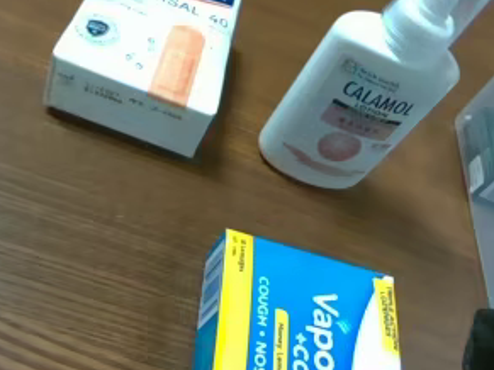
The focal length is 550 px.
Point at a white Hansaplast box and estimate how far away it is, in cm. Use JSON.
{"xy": [140, 58], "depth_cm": 26.3}
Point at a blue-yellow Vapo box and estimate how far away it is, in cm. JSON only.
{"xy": [297, 360], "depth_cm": 20.3}
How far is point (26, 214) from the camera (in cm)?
23.7
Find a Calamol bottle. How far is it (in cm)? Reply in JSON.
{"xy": [377, 75], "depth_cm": 23.8}
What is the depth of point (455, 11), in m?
0.219
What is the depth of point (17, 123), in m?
0.265
